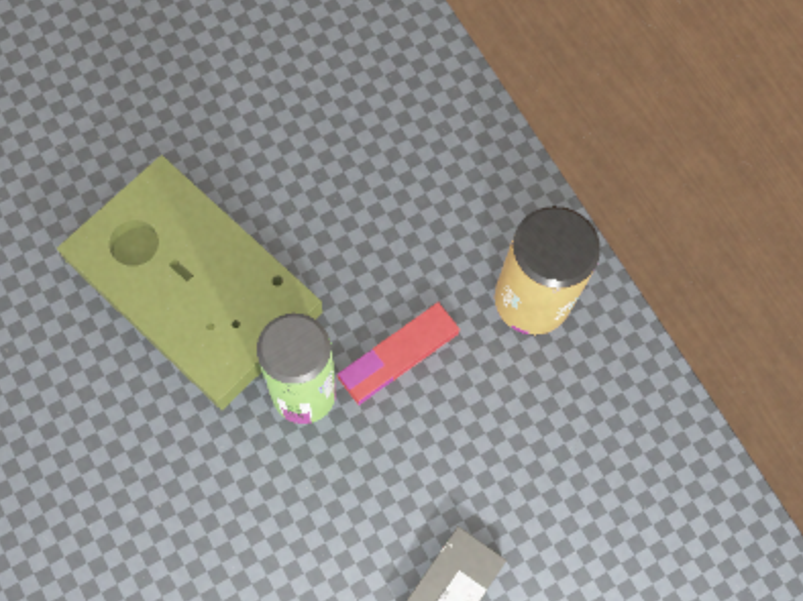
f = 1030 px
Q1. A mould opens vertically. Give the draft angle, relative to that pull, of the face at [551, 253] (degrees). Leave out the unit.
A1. 90

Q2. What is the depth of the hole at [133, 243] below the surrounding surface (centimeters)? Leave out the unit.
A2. 1.6

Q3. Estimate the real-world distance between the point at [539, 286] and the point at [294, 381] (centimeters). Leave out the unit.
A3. 19.7

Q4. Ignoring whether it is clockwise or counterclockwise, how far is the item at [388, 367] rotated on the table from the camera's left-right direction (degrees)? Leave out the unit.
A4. 37

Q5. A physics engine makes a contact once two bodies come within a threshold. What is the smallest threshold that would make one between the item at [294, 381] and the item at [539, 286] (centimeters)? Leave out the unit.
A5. 15.2

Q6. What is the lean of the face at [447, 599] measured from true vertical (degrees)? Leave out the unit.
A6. 90

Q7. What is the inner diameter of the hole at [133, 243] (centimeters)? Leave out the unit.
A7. 4.1

